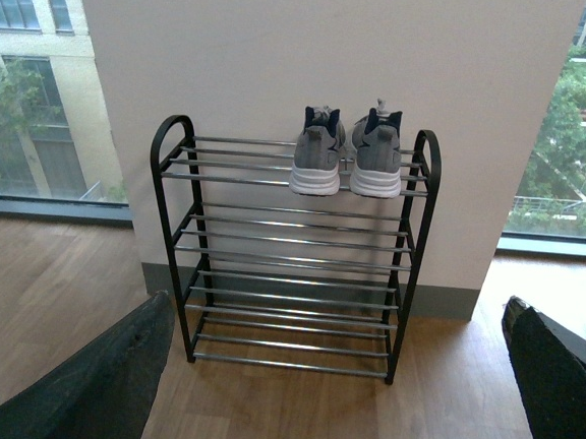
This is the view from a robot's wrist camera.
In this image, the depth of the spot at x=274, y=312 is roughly 106.2 cm.
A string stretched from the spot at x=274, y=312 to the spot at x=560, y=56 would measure 82.3 cm.
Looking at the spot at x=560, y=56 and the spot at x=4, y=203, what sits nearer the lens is the spot at x=560, y=56.
